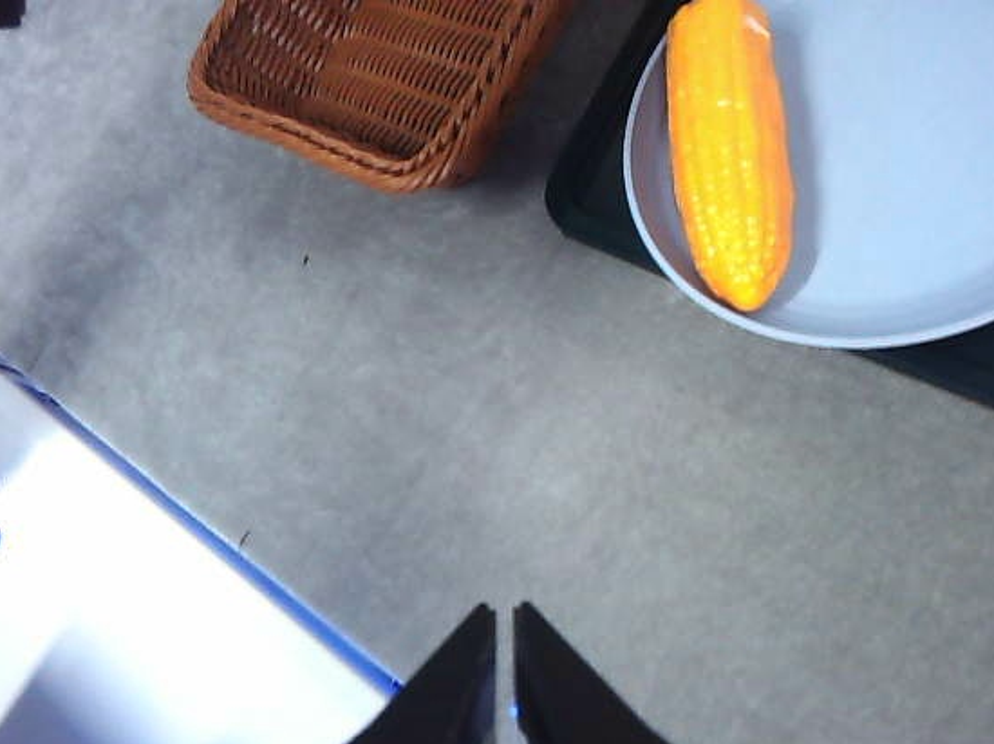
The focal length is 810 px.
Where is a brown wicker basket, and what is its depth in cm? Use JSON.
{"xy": [391, 91], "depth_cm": 44.9}
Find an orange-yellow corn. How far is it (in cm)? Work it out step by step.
Location: (725, 103)
Edges: (672, 160), (787, 148)
Size in pixels = √((787 − 672)² + (160 − 148)²) = 116 px
True size ≈ 4.5 cm
Depth = focal length × true size ÷ size in pixels = 810 × 4.5 ÷ 116 = 31.4 cm
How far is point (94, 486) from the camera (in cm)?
47.6
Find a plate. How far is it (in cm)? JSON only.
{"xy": [926, 107], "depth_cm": 33.6}
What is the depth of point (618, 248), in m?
0.374
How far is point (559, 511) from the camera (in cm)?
35.8
